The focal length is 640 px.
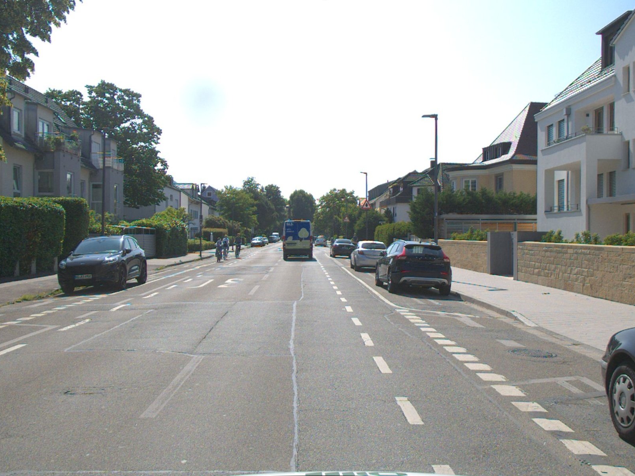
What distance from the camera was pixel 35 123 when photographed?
1487 inches

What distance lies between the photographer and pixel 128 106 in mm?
58783

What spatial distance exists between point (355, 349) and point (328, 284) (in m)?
11.9

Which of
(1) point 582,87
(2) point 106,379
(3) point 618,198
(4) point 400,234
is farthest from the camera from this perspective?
(4) point 400,234

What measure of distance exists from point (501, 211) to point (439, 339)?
1244 inches

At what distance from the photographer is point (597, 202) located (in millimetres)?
25765

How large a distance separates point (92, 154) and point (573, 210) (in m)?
33.6

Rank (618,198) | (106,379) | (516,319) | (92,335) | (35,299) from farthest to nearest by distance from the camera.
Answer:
1. (618,198)
2. (35,299)
3. (516,319)
4. (92,335)
5. (106,379)

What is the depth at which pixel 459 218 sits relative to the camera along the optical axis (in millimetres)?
37317

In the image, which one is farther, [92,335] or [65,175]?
[65,175]

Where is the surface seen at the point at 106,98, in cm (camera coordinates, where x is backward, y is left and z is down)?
(-5780, 1902, -1196)

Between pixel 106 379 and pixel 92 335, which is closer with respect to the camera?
pixel 106 379

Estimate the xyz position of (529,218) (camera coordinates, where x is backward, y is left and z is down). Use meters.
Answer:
(-37.38, -12.37, -1.09)

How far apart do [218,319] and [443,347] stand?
183 inches

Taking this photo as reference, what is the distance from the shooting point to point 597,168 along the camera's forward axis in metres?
30.1

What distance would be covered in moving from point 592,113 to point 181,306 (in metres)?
24.0

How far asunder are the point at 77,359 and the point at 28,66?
282 inches

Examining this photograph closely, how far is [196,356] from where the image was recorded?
27.7 feet

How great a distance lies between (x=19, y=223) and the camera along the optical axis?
77.1ft

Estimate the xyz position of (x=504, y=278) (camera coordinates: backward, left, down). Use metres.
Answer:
(-22.97, -6.72, 1.38)

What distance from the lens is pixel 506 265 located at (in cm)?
2534

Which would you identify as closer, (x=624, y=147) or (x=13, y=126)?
(x=624, y=147)

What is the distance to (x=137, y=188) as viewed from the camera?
58581 millimetres
